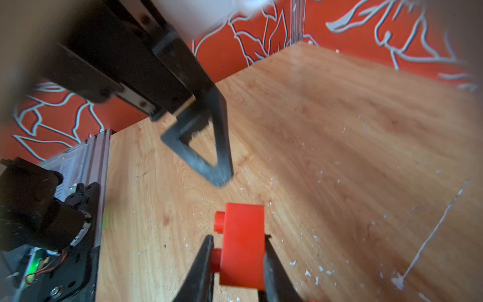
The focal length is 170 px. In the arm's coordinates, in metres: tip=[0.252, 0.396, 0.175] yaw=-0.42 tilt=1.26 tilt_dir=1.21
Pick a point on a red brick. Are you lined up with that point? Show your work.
Red brick: at (243, 245)
Spot straight below the gripper: (237, 243)
Gap right in the picture ≈ 0.006 m
Gap up in the picture ≈ -0.006 m
Picture right, in the arm's axes = (cos(yaw), sin(yaw)) = (cos(-0.42), sin(-0.42)) = (0.913, -0.408)
Picture up, in the arm's axes = (-sin(yaw), cos(yaw)) = (0.408, 0.913)
Move = gap right × picture right + gap up × picture up = 0.006 × (0.913, -0.408) + (-0.006) × (0.408, 0.913) = (0.003, -0.008) m
Goal = tip + move = (0.252, 0.396) + (0.003, -0.008) = (0.255, 0.388) m
Distance to move = √(0.003² + (-0.008)²) = 0.009 m
Lined up (within 0.02 m)? 0.009 < 0.02, so yes
